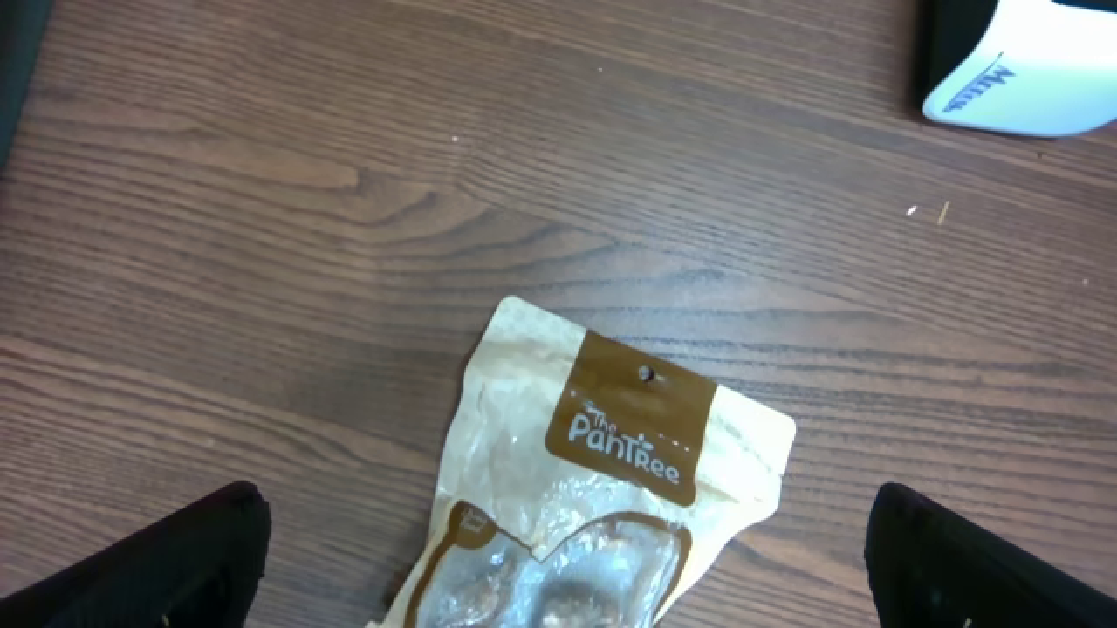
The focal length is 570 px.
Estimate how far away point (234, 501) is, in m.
0.084
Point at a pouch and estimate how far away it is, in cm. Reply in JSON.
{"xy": [601, 463], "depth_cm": 24.6}
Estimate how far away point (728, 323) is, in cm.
28.4
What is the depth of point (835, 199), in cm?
29.1
